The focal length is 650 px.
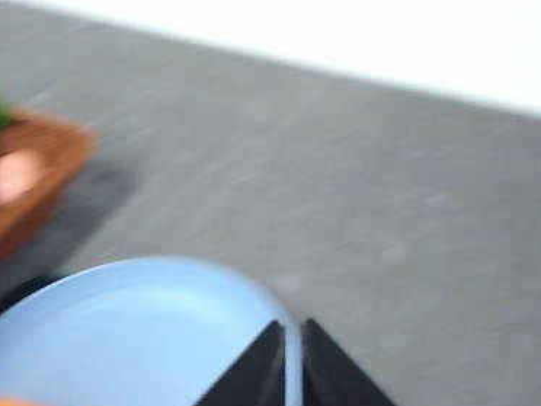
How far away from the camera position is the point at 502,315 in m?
0.472

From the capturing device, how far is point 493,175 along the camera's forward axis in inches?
23.96

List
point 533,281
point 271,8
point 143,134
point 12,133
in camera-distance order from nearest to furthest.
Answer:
point 533,281 → point 12,133 → point 143,134 → point 271,8

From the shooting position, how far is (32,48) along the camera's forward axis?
0.783m

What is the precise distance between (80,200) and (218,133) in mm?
157

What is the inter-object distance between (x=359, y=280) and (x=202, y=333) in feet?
0.420

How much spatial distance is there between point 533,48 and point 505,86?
50 millimetres

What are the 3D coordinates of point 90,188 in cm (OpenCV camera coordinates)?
(-15.6, -1.3, 57.6)

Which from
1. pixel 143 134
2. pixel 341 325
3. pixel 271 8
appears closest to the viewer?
pixel 341 325

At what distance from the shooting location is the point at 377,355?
0.441m

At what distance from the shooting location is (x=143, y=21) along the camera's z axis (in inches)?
32.72

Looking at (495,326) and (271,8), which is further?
(271,8)

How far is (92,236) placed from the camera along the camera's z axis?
20.79 inches

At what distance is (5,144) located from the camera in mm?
551

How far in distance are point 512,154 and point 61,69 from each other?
49.8cm

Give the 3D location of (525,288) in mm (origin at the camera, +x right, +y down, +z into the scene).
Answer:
(192, 65, 493)

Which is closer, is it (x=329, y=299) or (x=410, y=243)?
(x=329, y=299)

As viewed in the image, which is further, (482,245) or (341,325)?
(482,245)

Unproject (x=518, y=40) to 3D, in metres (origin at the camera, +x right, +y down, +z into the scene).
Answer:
(0.253, -0.166, 0.659)

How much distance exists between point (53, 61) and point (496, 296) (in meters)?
0.552

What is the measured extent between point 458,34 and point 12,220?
1.562ft

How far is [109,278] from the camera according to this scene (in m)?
0.458

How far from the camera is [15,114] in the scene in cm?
54.9
